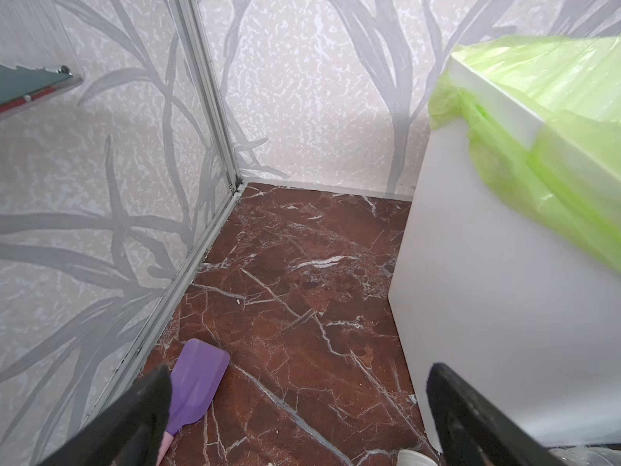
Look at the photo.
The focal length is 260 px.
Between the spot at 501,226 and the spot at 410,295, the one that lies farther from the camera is the spot at 410,295.
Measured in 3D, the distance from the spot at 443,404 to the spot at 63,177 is 421 millimeters.
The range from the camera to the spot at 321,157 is 590 millimeters.
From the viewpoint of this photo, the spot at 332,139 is 556 millimeters away.
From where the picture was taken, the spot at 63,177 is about 303 millimeters away.
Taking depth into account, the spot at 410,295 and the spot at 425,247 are 80 millimeters apart.
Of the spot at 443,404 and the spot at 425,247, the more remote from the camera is the spot at 425,247.
